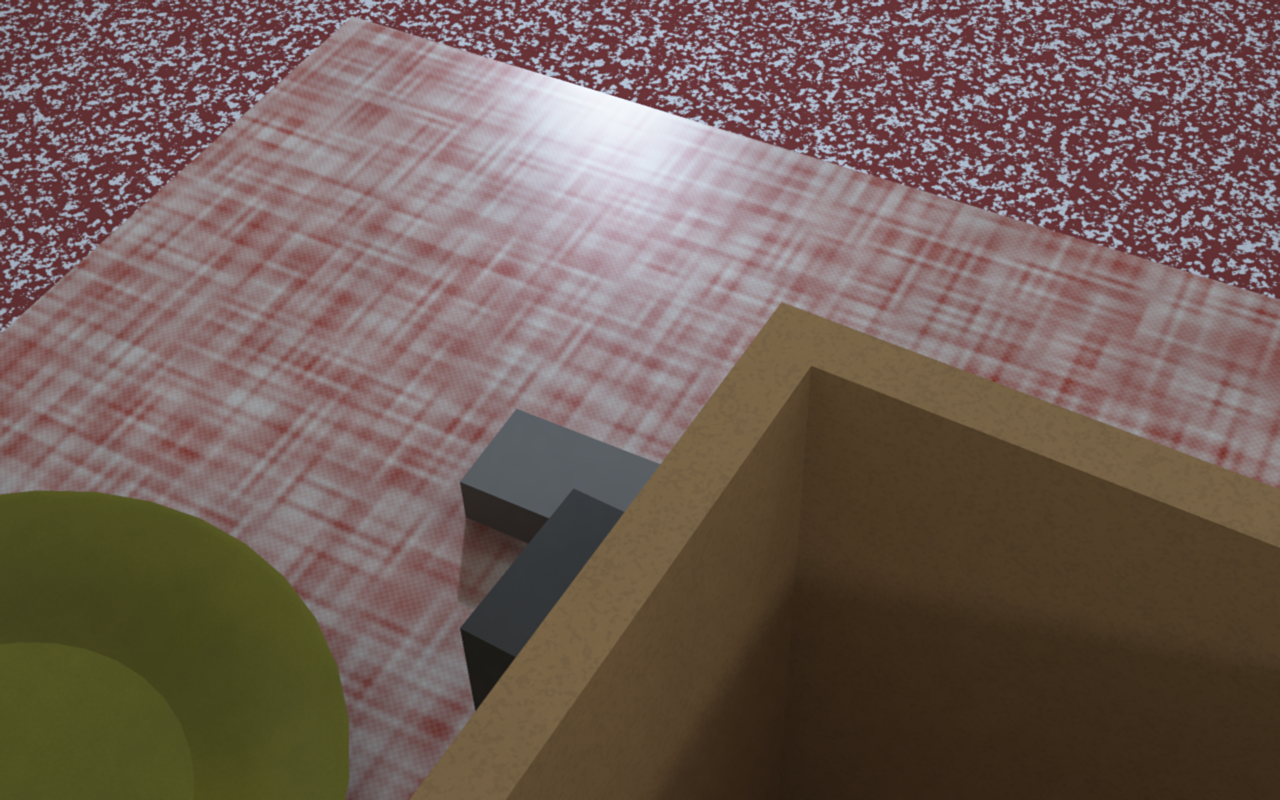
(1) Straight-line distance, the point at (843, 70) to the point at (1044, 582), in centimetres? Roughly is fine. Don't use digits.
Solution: one hundred seventy-five centimetres
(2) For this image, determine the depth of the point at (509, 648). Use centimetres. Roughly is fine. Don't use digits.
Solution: forty centimetres
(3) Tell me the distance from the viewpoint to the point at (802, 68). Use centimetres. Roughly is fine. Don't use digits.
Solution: two hundred centimetres
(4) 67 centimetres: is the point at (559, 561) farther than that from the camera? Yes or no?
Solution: no
